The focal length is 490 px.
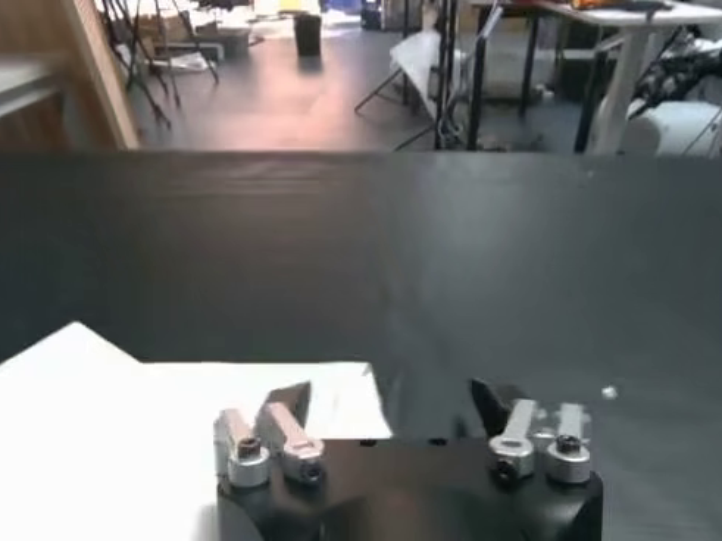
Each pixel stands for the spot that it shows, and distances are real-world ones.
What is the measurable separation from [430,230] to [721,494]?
0.242 metres

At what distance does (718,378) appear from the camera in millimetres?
246

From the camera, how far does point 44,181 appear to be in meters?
0.480

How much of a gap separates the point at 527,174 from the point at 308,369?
1.007ft

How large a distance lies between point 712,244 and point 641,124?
2360mm

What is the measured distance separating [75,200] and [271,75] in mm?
4094

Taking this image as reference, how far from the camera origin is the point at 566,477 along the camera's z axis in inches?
5.69

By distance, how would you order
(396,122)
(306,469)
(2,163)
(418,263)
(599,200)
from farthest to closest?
1. (396,122)
2. (2,163)
3. (599,200)
4. (418,263)
5. (306,469)

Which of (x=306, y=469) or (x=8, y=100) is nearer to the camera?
(x=306, y=469)

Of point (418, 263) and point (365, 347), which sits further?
point (418, 263)

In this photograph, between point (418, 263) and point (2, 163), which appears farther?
point (2, 163)

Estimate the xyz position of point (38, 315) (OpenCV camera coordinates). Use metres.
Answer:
(-0.207, 0.029, 0.311)

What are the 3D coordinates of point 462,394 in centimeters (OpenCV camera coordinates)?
(5.2, 6.3, 24.5)

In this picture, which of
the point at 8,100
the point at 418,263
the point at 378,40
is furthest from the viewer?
the point at 378,40

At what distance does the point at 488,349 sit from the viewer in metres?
0.271

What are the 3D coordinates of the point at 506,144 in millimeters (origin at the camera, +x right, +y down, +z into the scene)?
(801, -691, 2654)

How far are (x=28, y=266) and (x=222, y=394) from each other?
210 millimetres

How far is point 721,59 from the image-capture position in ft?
3.780

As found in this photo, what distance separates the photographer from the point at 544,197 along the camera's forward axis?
0.416 metres

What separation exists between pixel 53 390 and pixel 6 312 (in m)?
0.104

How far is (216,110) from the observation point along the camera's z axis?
3.415 meters

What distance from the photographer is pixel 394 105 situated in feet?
11.054

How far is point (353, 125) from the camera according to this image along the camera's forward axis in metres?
3.060
